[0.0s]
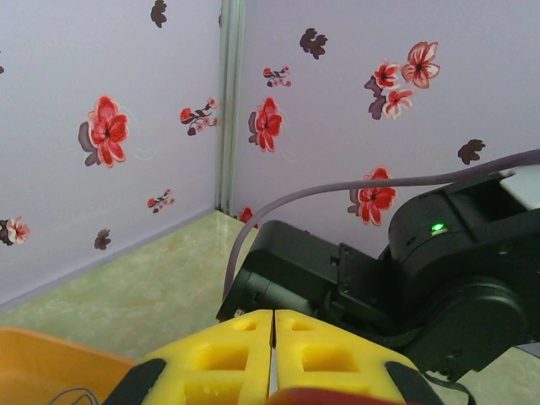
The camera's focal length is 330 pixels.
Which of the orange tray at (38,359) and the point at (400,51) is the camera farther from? point at (400,51)
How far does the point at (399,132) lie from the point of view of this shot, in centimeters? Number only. 58.1
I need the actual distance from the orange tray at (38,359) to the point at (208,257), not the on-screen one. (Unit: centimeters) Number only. 30.5
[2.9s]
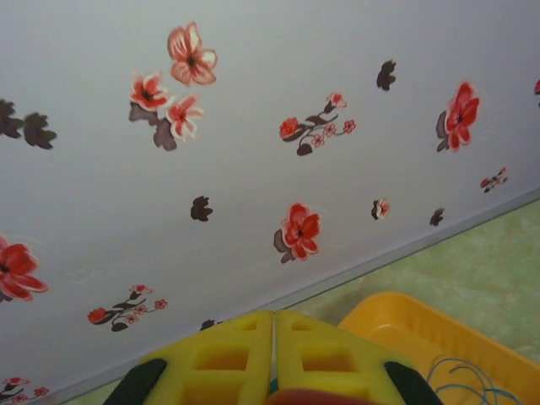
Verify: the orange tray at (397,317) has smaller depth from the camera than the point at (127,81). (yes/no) no
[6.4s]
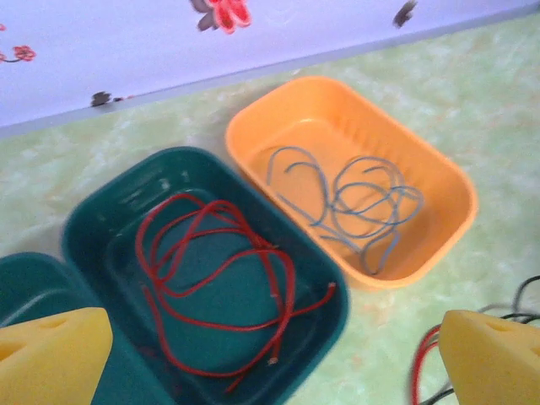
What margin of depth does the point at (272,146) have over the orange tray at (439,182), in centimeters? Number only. 6.7
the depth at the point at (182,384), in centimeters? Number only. 27.7
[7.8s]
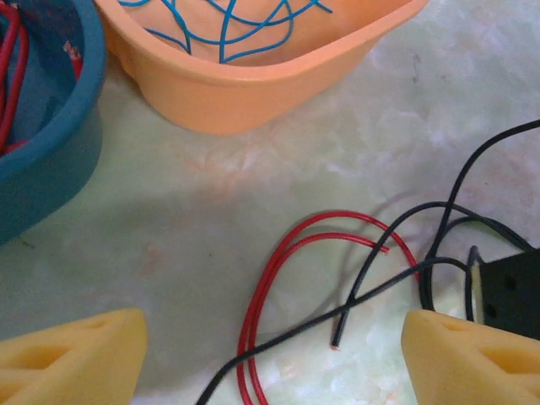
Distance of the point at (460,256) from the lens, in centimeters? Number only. 19.2
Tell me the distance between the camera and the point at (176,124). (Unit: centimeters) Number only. 17.1
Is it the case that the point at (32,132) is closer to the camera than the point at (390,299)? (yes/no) yes
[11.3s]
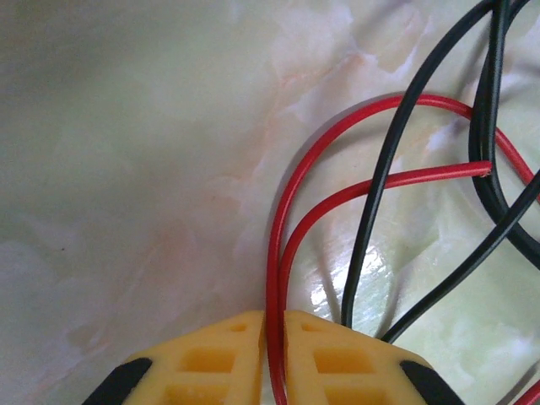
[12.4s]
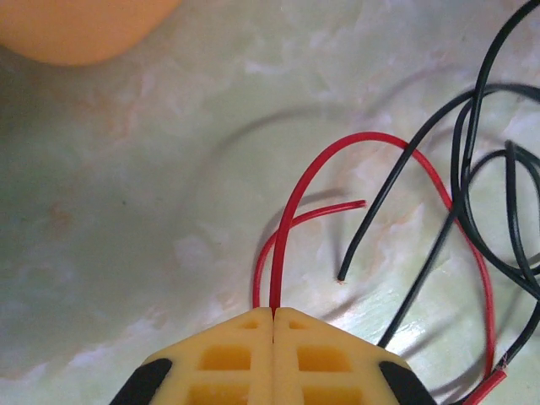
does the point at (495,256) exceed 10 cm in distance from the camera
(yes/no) yes
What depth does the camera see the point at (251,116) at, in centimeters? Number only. 15.1
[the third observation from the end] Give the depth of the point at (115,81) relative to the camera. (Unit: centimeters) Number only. 16.9
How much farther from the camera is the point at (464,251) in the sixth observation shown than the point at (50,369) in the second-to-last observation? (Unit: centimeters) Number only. 7.1
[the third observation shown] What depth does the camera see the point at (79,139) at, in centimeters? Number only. 42.8
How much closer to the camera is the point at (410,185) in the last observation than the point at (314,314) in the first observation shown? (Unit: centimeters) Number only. 2.4
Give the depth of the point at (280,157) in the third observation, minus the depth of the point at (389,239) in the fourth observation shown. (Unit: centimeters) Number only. 22.5
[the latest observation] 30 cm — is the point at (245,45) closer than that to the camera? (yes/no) yes
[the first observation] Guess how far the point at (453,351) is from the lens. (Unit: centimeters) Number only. 14.6
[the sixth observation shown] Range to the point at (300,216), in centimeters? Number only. 14.8
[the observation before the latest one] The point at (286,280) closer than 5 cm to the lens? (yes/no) no
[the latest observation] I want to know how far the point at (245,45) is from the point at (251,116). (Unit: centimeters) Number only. 3.4
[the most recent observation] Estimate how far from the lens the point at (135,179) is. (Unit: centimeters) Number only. 14.3
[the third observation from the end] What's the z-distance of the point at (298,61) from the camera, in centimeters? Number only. 11.9
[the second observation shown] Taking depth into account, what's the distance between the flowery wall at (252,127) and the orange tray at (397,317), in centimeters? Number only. 34.7
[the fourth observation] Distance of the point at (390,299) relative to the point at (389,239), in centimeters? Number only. 3.2
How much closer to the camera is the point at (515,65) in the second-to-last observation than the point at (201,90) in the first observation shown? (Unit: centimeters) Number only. 58.9
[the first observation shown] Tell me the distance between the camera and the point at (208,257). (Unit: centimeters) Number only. 63.1
